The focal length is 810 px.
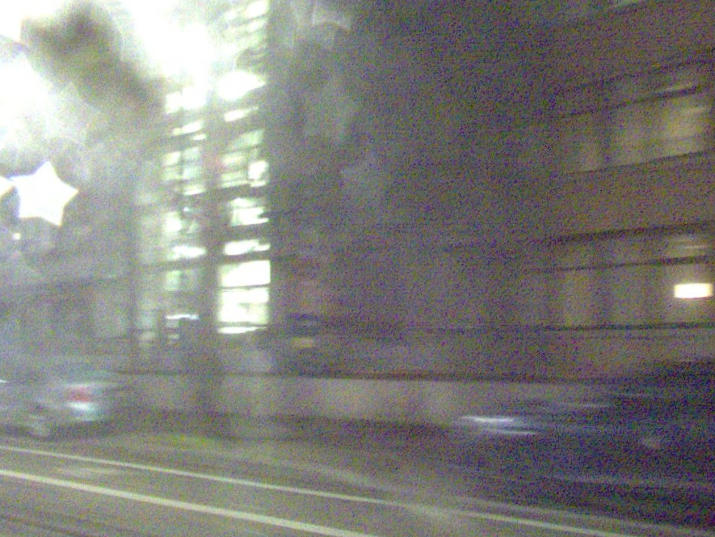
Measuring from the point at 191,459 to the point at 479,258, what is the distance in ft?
32.9

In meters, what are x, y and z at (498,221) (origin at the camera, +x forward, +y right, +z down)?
(20.26, 3.42, -1.07)

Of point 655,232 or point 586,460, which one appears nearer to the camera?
point 586,460

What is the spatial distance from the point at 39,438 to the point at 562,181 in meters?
15.8

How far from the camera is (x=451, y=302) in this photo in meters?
21.4

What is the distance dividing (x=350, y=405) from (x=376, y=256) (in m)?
7.77

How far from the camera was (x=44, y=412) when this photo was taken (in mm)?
14481

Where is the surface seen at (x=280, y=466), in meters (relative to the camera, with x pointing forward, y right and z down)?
(10.86, -1.05, 2.64)

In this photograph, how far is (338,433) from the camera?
15.4 metres

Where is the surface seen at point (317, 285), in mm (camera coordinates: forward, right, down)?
(24445, -1256, 495)

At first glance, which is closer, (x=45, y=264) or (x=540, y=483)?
(x=540, y=483)

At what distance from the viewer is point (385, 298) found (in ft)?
74.3

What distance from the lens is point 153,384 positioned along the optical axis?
19425 mm

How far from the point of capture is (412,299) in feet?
66.9

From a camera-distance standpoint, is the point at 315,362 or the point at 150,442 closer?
the point at 150,442

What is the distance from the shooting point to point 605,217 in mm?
22426

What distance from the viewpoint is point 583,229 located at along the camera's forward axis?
22750 mm

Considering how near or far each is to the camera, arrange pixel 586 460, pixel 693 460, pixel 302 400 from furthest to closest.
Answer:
pixel 302 400 > pixel 586 460 > pixel 693 460

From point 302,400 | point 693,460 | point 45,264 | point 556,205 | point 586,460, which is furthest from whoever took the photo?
point 45,264

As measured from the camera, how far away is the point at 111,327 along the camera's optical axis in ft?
89.7

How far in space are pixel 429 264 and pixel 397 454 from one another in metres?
9.36

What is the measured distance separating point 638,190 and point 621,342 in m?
3.89

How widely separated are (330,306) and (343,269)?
1.28m
